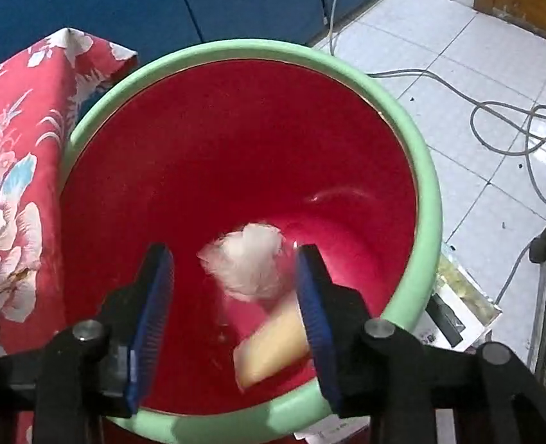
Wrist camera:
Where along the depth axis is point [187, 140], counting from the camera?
It's about 0.31 meters away.
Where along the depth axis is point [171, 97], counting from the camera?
It's about 0.28 meters away.
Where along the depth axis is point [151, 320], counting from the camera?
It's about 0.09 meters away.
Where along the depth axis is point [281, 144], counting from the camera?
It's about 0.31 meters away.
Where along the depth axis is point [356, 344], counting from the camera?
It's about 0.08 meters away.
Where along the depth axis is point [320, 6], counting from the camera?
It's about 0.96 meters away.
